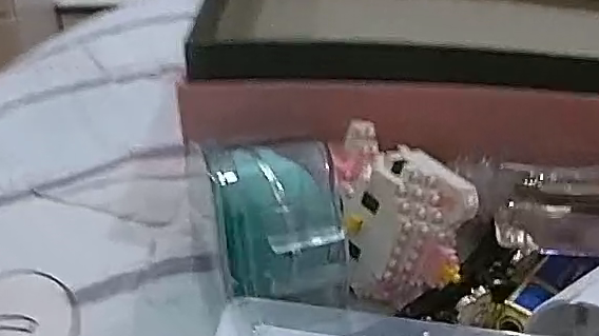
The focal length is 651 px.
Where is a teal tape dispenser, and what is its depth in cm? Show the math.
Position in the image: (277, 206)
Endpoints: (217, 235), (342, 216)
Apparent size = √((342 - 217)² + (235 - 216)²) = 126 px
Actual size ≈ 3.3 cm
Depth = focal length × actual size / apparent size = 651 × 3.3 / 126 = 17.0 cm
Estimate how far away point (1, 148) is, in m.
0.247
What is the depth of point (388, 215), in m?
0.177
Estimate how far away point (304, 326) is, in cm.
13.9
